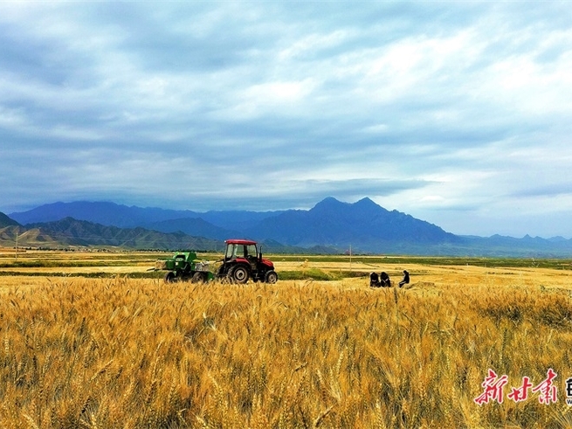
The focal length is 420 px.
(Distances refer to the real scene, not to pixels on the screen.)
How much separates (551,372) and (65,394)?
4.08 meters

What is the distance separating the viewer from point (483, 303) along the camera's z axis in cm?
890

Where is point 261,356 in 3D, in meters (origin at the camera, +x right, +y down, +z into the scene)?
(-0.23, 1.29, 3.79)

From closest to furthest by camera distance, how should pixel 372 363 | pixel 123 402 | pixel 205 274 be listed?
pixel 123 402 → pixel 372 363 → pixel 205 274

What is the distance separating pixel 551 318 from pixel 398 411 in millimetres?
7064

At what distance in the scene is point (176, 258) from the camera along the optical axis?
80.2ft

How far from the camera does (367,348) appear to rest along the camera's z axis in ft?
14.8

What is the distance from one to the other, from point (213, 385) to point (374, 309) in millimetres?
4700

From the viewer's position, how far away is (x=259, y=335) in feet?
15.7

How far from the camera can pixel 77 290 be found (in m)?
8.79

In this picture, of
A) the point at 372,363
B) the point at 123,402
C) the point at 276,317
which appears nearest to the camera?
the point at 123,402

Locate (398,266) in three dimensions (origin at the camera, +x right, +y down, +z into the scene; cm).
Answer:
(1801, 854, 6933)

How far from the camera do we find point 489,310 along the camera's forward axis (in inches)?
340

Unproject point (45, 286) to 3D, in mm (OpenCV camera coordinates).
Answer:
(-6297, 1890, 10698)

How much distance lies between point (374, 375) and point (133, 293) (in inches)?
242

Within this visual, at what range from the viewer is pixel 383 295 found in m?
9.35

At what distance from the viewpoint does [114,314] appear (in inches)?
220

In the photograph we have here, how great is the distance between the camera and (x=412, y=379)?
3488 millimetres

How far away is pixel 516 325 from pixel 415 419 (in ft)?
16.0

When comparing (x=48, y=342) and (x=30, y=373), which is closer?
(x=30, y=373)

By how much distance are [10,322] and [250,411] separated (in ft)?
13.7

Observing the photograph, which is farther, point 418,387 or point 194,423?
point 418,387

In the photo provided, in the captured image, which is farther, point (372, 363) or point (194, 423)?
point (372, 363)
